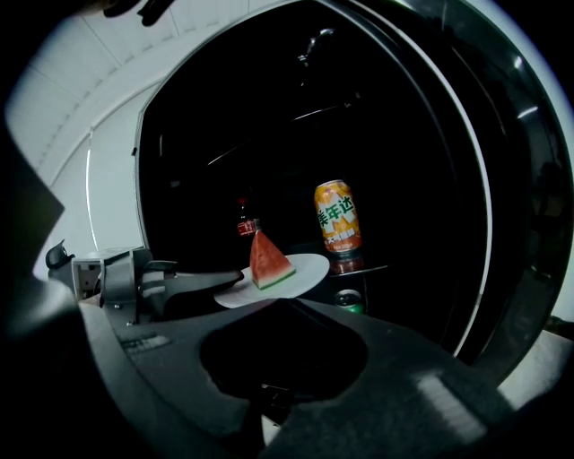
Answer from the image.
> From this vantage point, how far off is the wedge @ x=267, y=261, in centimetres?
Somewhere near 16.3 centimetres.
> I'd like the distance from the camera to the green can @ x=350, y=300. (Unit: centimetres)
Roughly 22.0 centimetres.
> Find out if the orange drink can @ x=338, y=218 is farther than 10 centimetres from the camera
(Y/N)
Y
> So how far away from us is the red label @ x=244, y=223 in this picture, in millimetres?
About 297 millimetres.
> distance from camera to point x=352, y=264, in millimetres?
Close to 184 millimetres.
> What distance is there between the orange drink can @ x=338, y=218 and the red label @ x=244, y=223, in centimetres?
The distance is about 20.3 centimetres.
